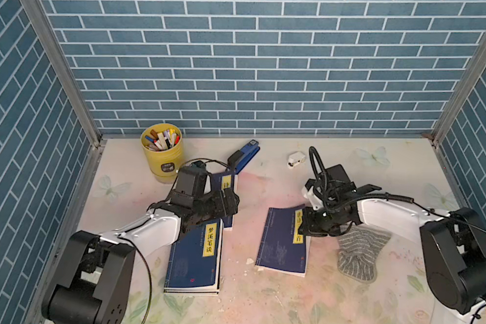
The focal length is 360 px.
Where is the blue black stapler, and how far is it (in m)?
(239, 159), 1.119 m
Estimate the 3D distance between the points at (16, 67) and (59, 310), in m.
0.658
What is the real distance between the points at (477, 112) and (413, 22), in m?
0.344
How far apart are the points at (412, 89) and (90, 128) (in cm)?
106.0
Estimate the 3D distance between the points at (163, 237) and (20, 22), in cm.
67.7
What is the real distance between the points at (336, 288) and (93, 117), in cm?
93.0
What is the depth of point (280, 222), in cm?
101.1
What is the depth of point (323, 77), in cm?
109.1
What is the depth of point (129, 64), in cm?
104.8
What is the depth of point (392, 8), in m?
0.926
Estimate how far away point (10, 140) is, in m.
0.825
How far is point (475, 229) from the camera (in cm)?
53.5
